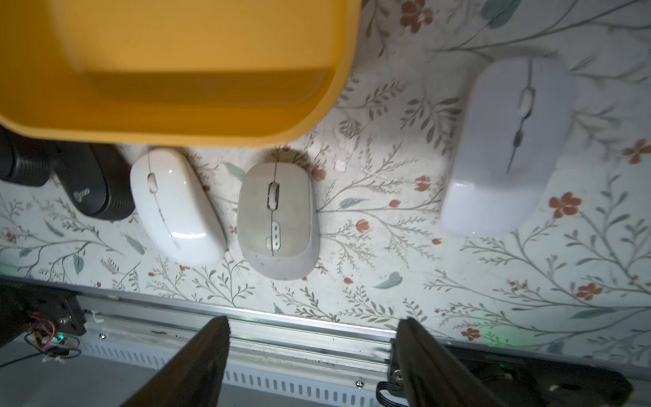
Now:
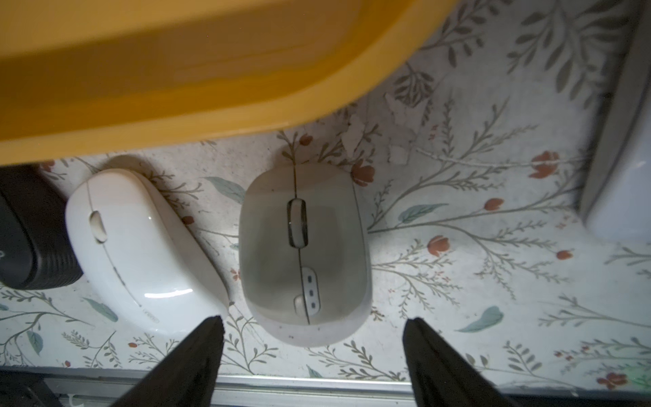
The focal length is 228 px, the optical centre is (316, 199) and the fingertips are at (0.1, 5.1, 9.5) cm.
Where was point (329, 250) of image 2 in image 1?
[289, 213]
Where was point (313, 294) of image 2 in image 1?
[277, 237]
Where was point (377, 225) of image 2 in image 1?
[325, 207]
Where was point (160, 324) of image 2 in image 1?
[181, 252]
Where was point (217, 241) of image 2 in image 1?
[223, 204]
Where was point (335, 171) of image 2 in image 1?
[300, 169]
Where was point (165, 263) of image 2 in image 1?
[191, 212]
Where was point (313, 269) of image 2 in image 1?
[279, 223]
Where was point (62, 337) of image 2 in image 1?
[99, 263]
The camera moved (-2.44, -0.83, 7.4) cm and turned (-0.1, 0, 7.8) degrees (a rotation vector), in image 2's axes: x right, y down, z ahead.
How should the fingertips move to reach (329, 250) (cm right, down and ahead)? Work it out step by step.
Match in image 1: (289, 213)
Lens distortion: small
With the camera's turn undone = (289, 213) rotated by (0.1, 0, -7.8) degrees = (291, 216)
Shift in x = 291 - 329 = -38 px
Pixels from centre = 291 - 316 = -25 px
Depth = (focal length * move right - pixels from centre * move ahead) / shift = (228 * (-2.44) - (-25) * 7.4) / (-38) = (-556.32 - (-185)) / (-38) = -371.32 / (-38) = 9.8 cm
Right of the camera ≈ 0.6 cm
Down from the camera ≈ 2.0 cm
From the fingertips = (right, down, depth) - fingertips = (0.6, 2.0, 9.8) - (0.1, 5.1, 9.5) = (0.5, -3.1, 0.3) cm
Would the fingertips close on that exact spot? no
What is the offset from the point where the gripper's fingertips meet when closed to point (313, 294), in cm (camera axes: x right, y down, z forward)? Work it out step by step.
Match in image 1: (277, 237)
Lens distortion: small
With the camera's turn undone = (277, 237) rotated by (0.1, 0, -7.8) degrees = (283, 242)
Shift in y = 242 - 294 = -52 px
Pixels from centre = 242 - 199 = 43 px
Depth = (focal length * move down - pixels from centre * move ahead) / shift = (228 * (-0.83) - 43 * 7.4) / (-52) = (-189.24 - 318.2) / (-52) = -507.44 / (-52) = 9.8 cm
Right of the camera ≈ -0.1 cm
Down from the camera ≈ 3.8 cm
From the fingertips = (right, down, depth) - fingertips = (-0.1, 3.8, 9.8) - (0.1, 5.1, 9.5) = (-0.2, -1.3, 0.3) cm
Would the fingertips close on that exact spot? maybe
